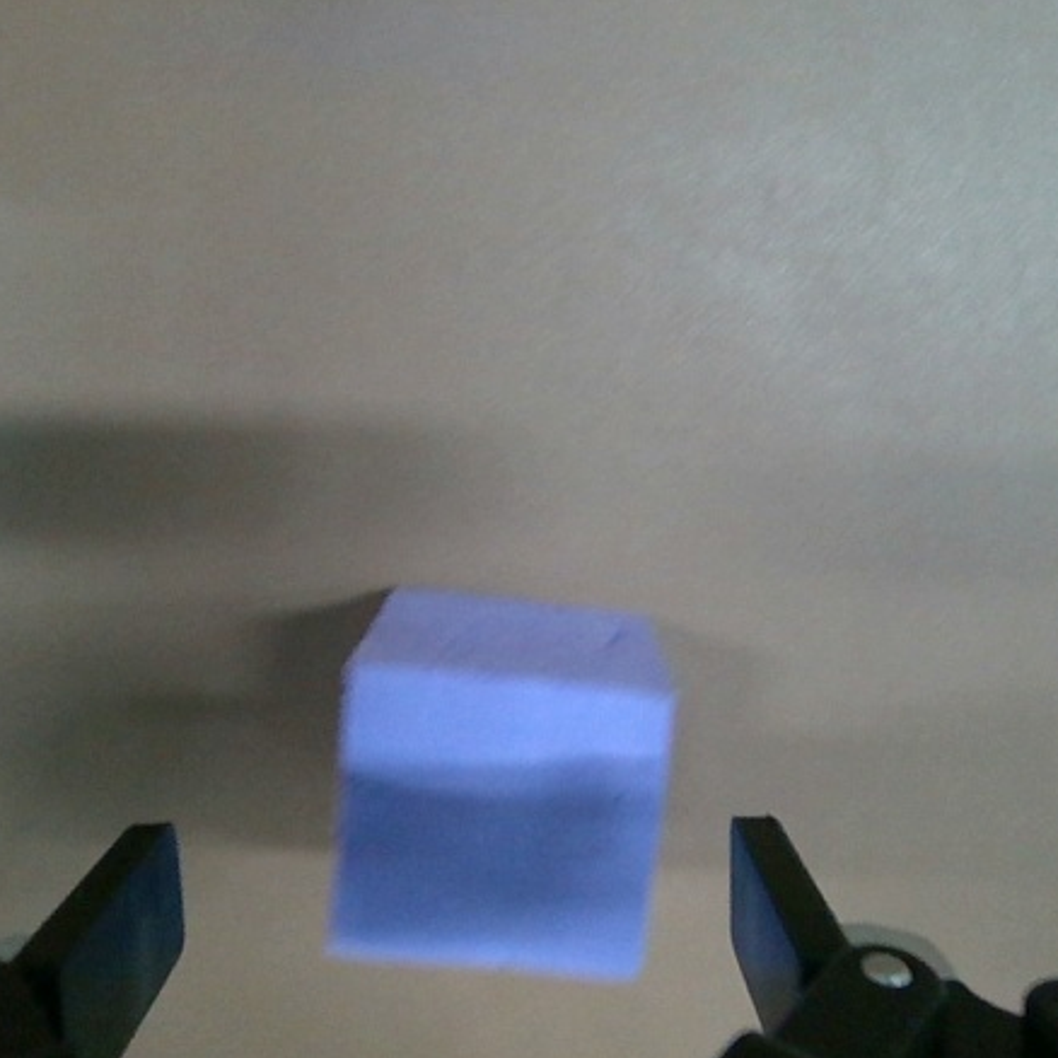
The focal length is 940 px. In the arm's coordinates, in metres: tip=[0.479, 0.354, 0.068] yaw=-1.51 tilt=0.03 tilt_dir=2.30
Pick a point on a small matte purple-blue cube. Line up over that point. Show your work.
Small matte purple-blue cube: at (506, 723)
Going straight down, the gripper lands at: (460, 822)
Gap right in the image ≈ 0.009 m
Gap up in the image ≈ 0.018 m
Image right, in the arm's axes = (cos(yaw), sin(yaw)) = (cos(-1.51), sin(-1.51)) = (0.061, -0.998)
Image up, in the arm's axes = (-sin(yaw), cos(yaw)) = (0.998, 0.061)
Move = gap right × image right + gap up × image up = 0.009 × (0.061, -0.998) + 0.018 × (0.998, 0.061) = (0.019, -0.008) m
New position = tip + move = (0.479, 0.354) + (0.019, -0.008) = (0.498, 0.346) m
Length of the move = √(0.019² + (-0.008)²) = 0.021 m
Lined up before the move (within 0.02 m)? 0.021 ≥ 0.02, so no
